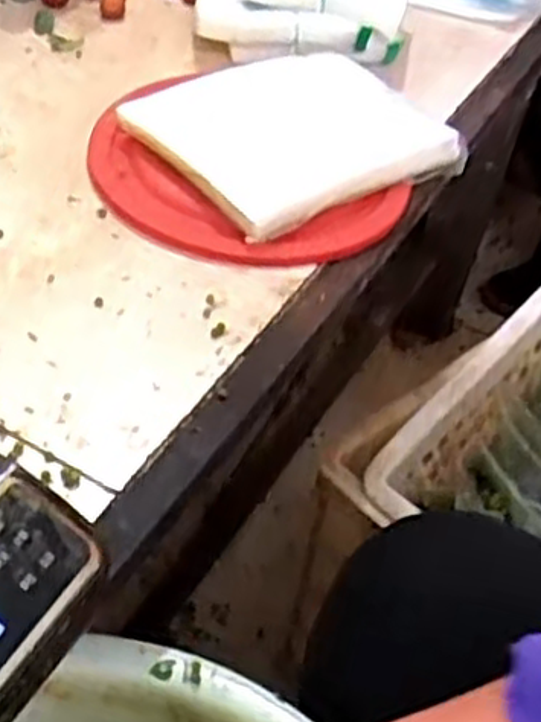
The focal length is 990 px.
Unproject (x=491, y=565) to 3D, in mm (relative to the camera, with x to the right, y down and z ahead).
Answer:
(120, 112, 548)

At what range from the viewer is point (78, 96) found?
78.1 centimetres

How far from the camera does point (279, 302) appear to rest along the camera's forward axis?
62.5cm

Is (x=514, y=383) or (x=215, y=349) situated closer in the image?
(x=215, y=349)

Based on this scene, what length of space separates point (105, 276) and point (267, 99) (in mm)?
249

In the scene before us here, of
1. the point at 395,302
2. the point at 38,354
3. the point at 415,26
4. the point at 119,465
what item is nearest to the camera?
the point at 119,465

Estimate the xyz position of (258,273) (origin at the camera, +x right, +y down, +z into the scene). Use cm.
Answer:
(-0.8, -5.6, 63.8)

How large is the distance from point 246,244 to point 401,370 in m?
0.625

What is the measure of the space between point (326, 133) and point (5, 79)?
26.3 cm

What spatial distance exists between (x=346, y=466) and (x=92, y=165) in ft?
0.953

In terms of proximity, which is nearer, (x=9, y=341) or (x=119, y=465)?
(x=119, y=465)

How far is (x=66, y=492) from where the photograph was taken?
0.500 m

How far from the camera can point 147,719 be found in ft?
1.726

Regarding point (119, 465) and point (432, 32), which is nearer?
point (119, 465)

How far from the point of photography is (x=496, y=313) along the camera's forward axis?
4.381 ft

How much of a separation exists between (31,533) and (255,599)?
579 millimetres

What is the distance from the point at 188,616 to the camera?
96.4 centimetres

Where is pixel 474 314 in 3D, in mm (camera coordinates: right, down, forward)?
(260, -59, 1303)

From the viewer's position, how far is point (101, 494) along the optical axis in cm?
50.1

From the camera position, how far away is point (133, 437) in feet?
1.722

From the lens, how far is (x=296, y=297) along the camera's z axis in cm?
63.3

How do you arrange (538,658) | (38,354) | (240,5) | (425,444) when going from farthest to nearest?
(240,5), (425,444), (38,354), (538,658)

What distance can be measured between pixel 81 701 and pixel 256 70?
19.32 inches
